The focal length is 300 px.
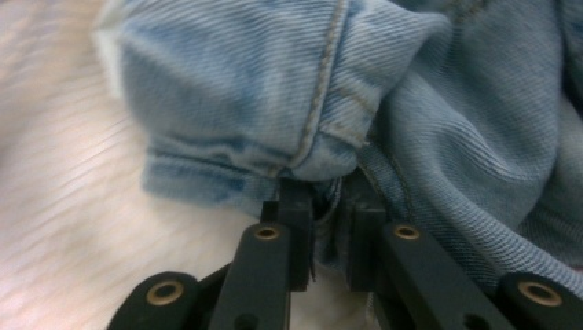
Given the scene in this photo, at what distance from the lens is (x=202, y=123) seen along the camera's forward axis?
0.281 feet

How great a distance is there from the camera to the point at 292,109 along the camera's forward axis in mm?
79

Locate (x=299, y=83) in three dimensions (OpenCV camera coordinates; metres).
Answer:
(0.002, -0.021, 0.078)

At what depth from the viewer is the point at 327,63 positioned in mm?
76

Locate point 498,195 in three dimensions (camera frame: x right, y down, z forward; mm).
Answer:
(59, 9, 85)

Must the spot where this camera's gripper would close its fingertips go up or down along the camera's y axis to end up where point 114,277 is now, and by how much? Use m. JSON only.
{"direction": "down", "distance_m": 0.032}

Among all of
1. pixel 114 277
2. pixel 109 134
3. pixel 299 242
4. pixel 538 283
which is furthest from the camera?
pixel 109 134

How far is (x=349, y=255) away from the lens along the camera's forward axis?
0.259 feet

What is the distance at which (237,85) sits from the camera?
8.0 centimetres

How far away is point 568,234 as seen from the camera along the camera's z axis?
8.9 centimetres

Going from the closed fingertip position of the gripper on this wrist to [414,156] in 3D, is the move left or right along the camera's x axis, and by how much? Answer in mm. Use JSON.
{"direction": "right", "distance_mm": 26}

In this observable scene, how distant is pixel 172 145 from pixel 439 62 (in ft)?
0.28

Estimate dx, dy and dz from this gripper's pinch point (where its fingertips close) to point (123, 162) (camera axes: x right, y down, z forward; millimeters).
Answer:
(-78, -7, 9)

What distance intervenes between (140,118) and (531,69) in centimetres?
11.4

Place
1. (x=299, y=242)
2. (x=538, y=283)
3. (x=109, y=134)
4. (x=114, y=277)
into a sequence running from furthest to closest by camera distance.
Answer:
(x=109, y=134) > (x=114, y=277) > (x=299, y=242) > (x=538, y=283)

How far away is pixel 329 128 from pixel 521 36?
0.06 meters

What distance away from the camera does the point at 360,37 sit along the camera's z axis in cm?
7.5

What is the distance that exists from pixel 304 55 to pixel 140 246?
88 millimetres

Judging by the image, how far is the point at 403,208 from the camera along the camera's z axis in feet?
0.28

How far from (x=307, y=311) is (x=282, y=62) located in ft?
0.28

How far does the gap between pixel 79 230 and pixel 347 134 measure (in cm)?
10.2

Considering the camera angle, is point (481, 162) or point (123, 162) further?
point (123, 162)

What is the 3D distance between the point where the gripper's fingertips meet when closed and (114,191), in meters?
0.08

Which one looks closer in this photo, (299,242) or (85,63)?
(299,242)

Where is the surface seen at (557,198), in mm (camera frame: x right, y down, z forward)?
(79, 10, 88)

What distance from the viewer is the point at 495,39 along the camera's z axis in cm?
8.6

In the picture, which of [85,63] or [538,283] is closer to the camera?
[538,283]
